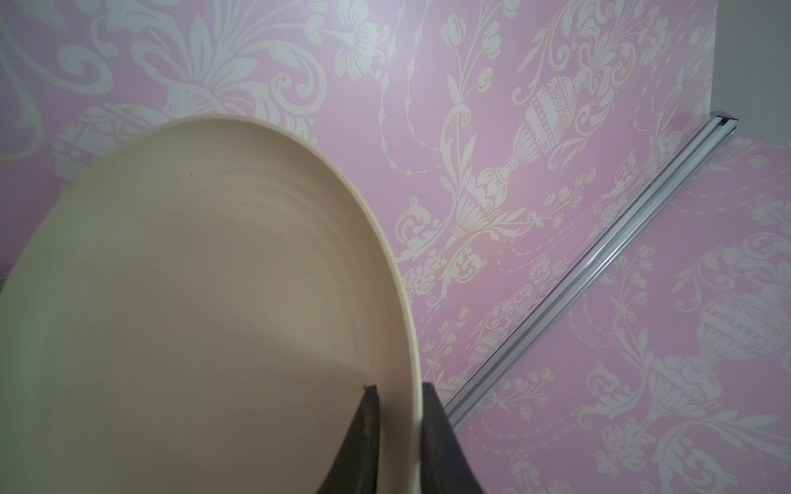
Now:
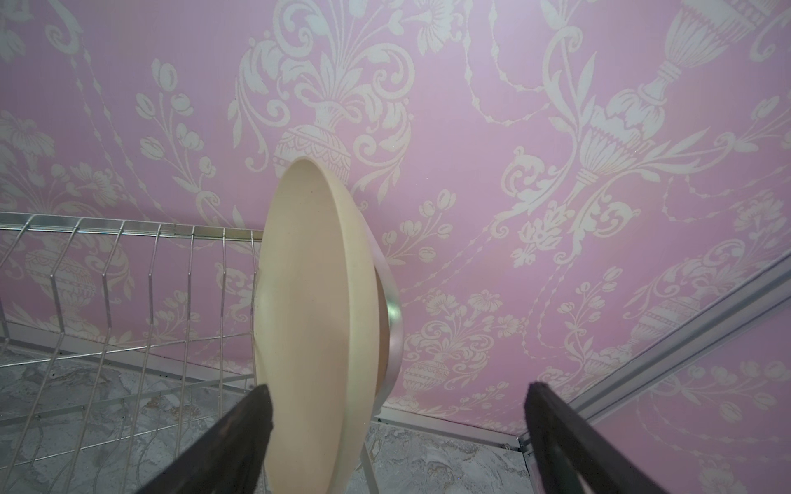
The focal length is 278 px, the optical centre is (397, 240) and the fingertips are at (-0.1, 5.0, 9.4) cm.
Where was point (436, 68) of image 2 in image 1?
[351, 97]
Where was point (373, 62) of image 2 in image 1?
[276, 60]
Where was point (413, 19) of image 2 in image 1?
[334, 34]
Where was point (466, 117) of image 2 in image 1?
[373, 157]
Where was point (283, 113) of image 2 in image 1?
[96, 76]
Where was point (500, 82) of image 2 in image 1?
[407, 133]
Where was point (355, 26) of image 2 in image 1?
[258, 6]
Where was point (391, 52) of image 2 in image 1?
[302, 59]
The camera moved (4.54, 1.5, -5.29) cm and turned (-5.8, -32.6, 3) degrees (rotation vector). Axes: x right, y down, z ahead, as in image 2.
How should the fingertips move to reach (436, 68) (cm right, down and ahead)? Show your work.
Match in image 1: (351, 97)
Lens distortion: small
Corrected for the turn = (351, 97) rotated by (5.8, 32.6, -3) degrees = (509, 46)
Disparity in x = 509 − 436 = 73 px
Pixels from centre = 509 − 397 = 112 px
Depth = (focal length × move right − pixels from centre × move ahead) / disparity = (278 × 4.54 − 112 × (-5.29)) / 73 = (1262.12 − (-592.48)) / 73 = 1854.6 / 73 = 25.4 cm
Right of the camera ≈ 3.6 cm
Down from the camera ≈ -14.8 cm
Offset = (right, down, depth) − fingertips = (3.6, -14.8, 25.4) − (-0.1, 5.0, 9.4) = (3.7, -19.8, 16.0) cm
If I closed now, would that point be between the fingertips? no
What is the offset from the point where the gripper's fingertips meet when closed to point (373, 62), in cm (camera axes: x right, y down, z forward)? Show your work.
Match in image 1: (276, 60)
Lens distortion: small
Corrected for the turn = (276, 60) rotated by (5.8, 32.6, -3) degrees = (429, 37)
Disparity in x = 429 − 373 = 56 px
Pixels from centre = 429 − 397 = 32 px
Depth = (focal length × move right − pixels from centre × move ahead) / disparity = (278 × 4.54 − 32 × (-5.29)) / 56 = (1262.12 − (-169.28)) / 56 = 1431.4 / 56 = 25.6 cm
Right of the camera ≈ -2.2 cm
Down from the camera ≈ -15.5 cm
Offset = (right, down, depth) − fingertips = (-2.2, -15.5, 25.6) − (-0.1, 5.0, 9.4) = (-2.1, -20.5, 16.2) cm
If I closed now, would that point be between the fingertips? no
